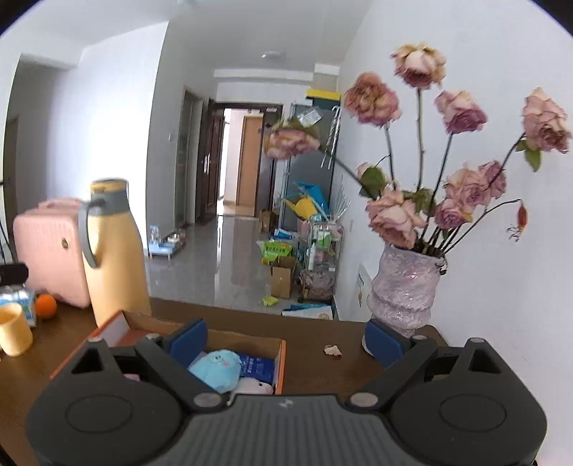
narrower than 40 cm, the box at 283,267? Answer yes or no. yes
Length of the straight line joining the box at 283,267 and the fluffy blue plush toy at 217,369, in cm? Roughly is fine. 185
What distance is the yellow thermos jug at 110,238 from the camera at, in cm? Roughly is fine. 42
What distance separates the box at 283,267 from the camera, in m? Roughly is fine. 2.20
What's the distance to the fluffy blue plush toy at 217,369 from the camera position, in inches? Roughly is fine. 14
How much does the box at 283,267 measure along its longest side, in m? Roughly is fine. 0.38
